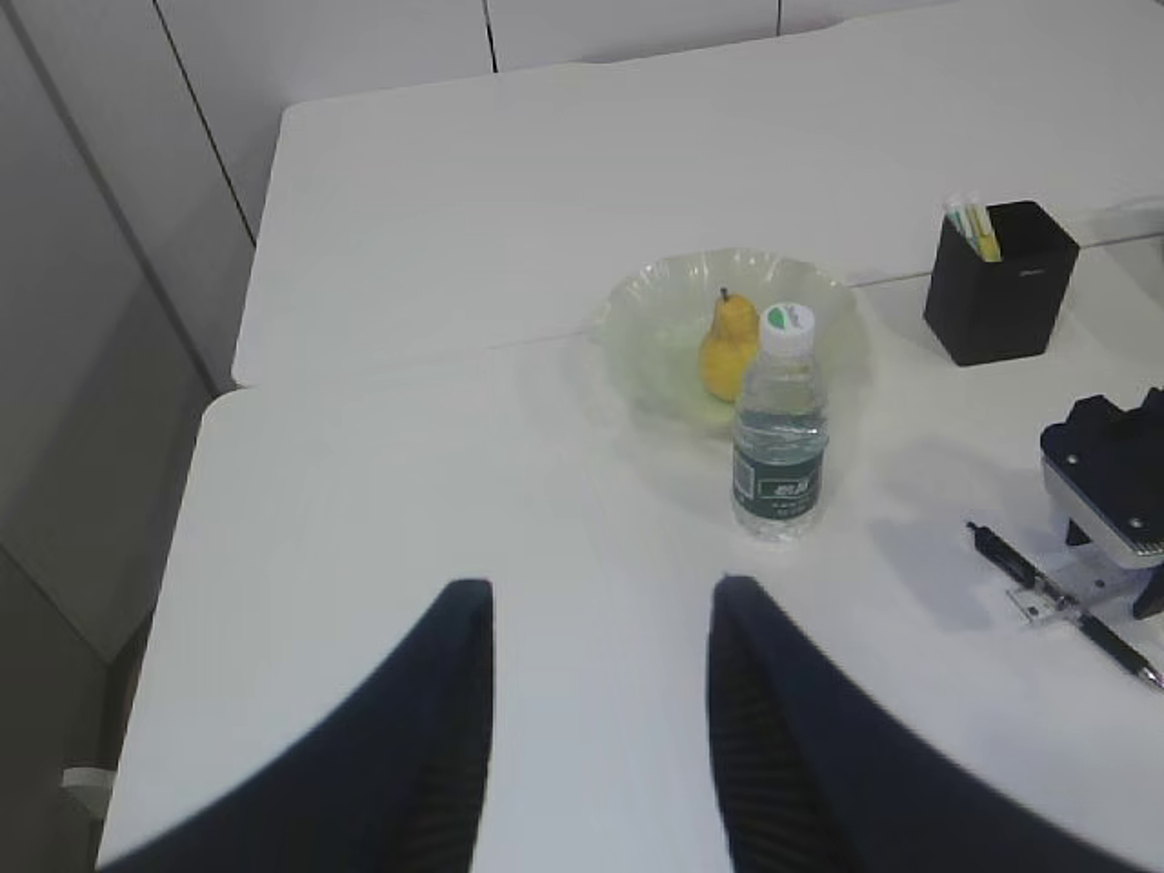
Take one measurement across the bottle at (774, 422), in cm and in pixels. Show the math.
Actual size: about 5.5 cm
Edge pixels: (735, 422), (826, 422)
Apparent size = 826 - 735 = 91 px
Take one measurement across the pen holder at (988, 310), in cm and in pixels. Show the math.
Actual size: about 12.9 cm
Edge pixels: (982, 362), (1018, 202)
Apparent size = sqrt((1018 - 982)^2 + (362 - 202)^2) = 164 px
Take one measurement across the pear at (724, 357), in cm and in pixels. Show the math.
Actual size: about 8.1 cm
Edge pixels: (711, 394), (746, 298)
Apparent size = sqrt((746 - 711)^2 + (394 - 298)^2) = 102 px
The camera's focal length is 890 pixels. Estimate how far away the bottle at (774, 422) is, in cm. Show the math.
Depth = focal length * actual size / apparent size = 890 * 5.5 / 91 = 53.8 cm
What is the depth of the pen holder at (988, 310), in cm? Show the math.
Depth = focal length * actual size / apparent size = 890 * 12.9 / 164 = 70.0 cm
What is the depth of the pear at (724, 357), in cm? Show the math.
Depth = focal length * actual size / apparent size = 890 * 8.1 / 102 = 70.7 cm
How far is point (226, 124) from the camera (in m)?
1.247
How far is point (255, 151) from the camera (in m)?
1.279
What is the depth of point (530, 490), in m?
0.678
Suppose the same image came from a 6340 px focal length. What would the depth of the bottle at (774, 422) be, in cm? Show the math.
Depth = focal length * actual size / apparent size = 6340 * 5.5 / 91 = 383.2 cm
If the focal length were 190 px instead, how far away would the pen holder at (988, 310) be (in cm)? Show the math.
Depth = focal length * actual size / apparent size = 190 * 12.9 / 164 = 14.9 cm
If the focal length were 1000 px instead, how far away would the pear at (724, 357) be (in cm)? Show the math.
Depth = focal length * actual size / apparent size = 1000 * 8.1 / 102 = 79.4 cm
